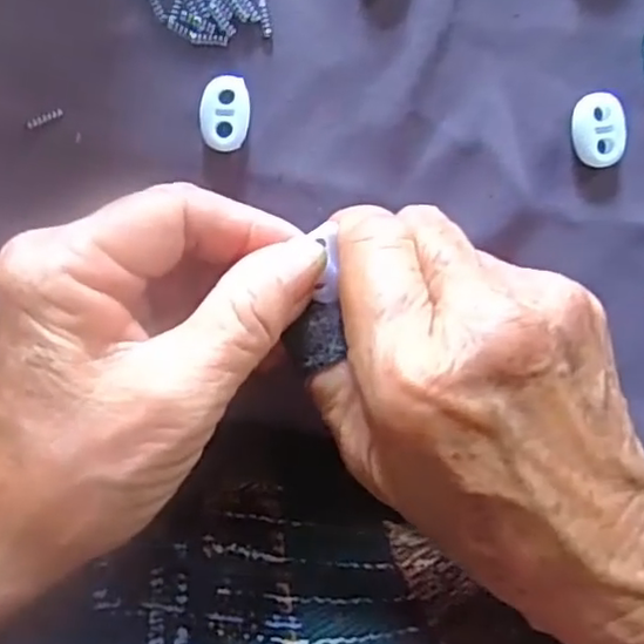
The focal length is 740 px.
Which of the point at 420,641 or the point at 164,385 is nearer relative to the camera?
the point at 164,385

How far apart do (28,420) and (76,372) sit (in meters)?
0.015

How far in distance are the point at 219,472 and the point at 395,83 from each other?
14.9 cm

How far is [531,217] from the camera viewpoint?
0.239 m

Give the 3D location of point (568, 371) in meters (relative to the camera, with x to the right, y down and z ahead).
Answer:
(0.058, 0.011, 0.183)

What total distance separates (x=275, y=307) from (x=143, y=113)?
0.282 ft

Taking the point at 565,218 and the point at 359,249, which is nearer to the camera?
the point at 359,249

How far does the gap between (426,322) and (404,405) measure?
2.1 cm

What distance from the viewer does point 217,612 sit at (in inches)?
8.86

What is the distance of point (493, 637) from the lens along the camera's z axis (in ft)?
0.762

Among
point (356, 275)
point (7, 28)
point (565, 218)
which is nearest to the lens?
point (356, 275)

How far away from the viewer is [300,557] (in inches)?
10.04

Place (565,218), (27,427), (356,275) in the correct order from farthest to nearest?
1. (565,218)
2. (356,275)
3. (27,427)

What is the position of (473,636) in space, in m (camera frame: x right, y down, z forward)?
(0.044, 0.092, 0.232)

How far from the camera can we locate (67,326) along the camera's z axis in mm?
170

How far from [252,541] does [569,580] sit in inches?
4.20

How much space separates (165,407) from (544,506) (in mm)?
90

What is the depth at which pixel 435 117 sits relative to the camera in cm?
23.1

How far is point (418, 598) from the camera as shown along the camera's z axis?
0.249 meters

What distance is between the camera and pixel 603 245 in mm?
246

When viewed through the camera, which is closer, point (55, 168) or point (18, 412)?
point (18, 412)

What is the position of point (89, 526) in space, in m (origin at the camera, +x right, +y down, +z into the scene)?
(-0.054, 0.047, 0.171)

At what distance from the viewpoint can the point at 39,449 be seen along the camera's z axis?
0.547ft
